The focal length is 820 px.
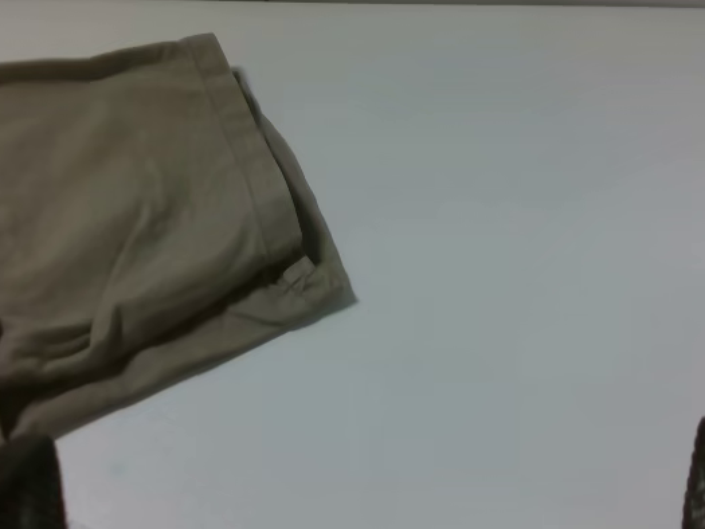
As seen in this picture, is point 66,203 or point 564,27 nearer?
point 66,203

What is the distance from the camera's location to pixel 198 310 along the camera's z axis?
0.466 m

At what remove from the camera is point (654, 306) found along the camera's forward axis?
48.4 cm

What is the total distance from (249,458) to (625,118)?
0.368 m

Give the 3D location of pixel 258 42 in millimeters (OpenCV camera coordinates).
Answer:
(-74, -175, 648)

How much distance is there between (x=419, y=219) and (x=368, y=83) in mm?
142

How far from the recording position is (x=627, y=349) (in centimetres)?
46.3

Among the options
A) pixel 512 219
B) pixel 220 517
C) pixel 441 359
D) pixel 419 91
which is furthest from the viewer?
pixel 419 91

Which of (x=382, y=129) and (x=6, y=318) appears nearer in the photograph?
(x=6, y=318)

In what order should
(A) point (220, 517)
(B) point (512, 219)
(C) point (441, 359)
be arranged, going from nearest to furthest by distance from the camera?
1. (A) point (220, 517)
2. (C) point (441, 359)
3. (B) point (512, 219)

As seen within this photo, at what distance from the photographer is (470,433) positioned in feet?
1.400

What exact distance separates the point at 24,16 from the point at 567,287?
477 mm

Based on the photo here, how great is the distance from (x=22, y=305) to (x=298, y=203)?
0.582ft

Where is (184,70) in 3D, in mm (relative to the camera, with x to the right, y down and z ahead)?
(-124, -143, 608)

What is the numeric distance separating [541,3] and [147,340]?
457 mm

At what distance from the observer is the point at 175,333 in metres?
0.462

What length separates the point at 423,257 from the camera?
50.6 centimetres

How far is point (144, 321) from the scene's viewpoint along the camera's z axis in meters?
0.448

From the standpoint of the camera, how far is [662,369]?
1.492ft

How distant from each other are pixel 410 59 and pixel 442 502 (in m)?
0.363

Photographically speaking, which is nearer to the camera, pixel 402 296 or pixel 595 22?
pixel 402 296

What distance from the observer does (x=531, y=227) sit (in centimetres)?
52.3

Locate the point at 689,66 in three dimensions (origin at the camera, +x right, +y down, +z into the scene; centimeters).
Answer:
(25.9, -15.2, 63.8)
